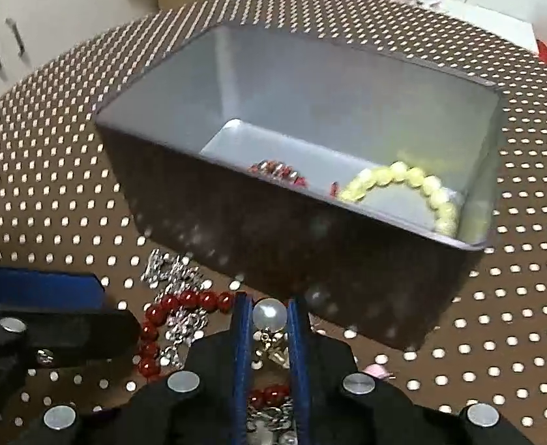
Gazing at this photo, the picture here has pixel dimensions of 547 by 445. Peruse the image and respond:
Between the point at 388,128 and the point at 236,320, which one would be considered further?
the point at 388,128

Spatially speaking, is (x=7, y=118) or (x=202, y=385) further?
(x=7, y=118)

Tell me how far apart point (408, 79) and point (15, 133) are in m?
0.27

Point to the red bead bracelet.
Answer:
(182, 303)

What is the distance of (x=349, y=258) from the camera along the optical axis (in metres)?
0.12

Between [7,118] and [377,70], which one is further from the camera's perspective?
[7,118]

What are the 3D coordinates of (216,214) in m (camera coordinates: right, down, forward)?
(-0.020, -0.003, 0.139)

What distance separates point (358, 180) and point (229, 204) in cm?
8.6

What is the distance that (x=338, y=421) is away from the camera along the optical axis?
7.3cm

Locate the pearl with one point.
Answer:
(270,313)

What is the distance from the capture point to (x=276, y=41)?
18.2 centimetres

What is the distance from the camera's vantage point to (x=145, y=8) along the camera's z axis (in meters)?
1.02

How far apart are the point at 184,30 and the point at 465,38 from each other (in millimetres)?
269

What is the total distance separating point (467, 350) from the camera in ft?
0.48

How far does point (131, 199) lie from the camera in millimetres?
167

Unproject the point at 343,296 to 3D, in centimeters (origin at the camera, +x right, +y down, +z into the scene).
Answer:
(2.5, 2.6, 13.9)

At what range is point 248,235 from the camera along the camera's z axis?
0.457 feet

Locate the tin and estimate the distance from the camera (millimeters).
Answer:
(399,303), 126 millimeters

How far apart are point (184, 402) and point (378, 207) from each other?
0.14 meters

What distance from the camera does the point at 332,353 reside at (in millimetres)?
94
